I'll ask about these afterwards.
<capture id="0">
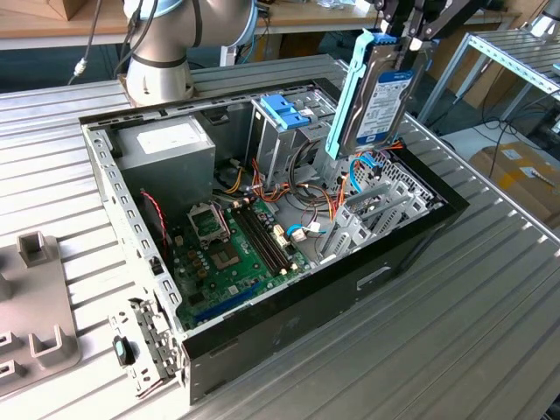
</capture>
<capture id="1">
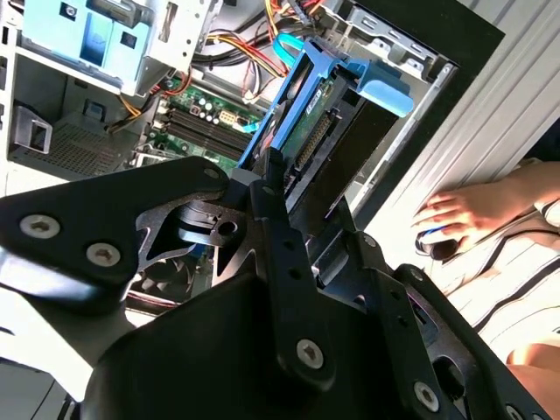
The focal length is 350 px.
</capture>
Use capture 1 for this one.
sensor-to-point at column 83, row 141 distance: 0.390m
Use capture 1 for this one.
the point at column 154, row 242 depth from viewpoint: 0.102m
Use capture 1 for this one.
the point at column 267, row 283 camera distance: 0.079m
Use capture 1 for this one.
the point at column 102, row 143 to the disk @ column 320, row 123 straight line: 0.352m
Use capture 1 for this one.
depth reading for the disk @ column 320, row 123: 0.138m
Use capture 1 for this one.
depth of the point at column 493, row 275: 0.648m
